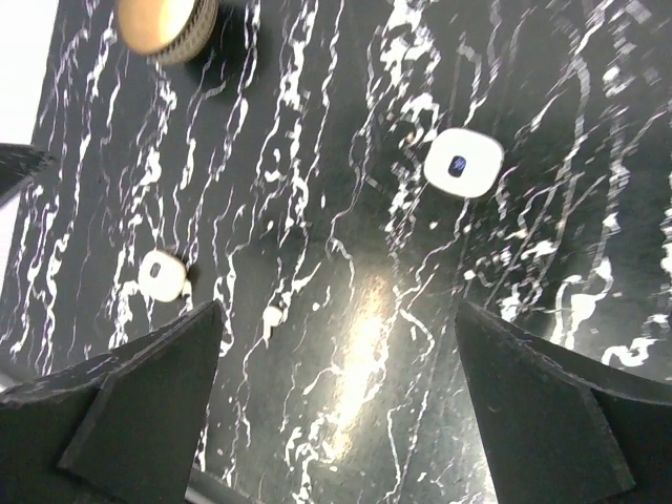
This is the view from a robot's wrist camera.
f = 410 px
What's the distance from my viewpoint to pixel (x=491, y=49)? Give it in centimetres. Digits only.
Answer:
32.2
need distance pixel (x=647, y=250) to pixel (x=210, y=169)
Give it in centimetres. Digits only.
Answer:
38.6
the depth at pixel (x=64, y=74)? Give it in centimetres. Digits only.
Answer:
53.5
